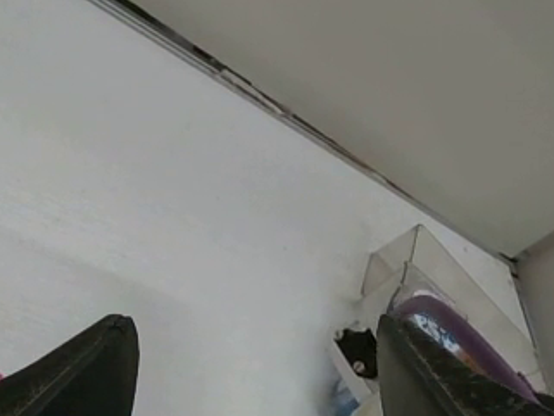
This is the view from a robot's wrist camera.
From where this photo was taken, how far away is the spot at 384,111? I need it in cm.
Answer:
75.8 cm
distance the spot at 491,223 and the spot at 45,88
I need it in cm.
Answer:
64.7 cm
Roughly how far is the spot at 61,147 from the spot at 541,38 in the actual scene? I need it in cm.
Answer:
49.8 cm
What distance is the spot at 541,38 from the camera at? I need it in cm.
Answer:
70.1 cm
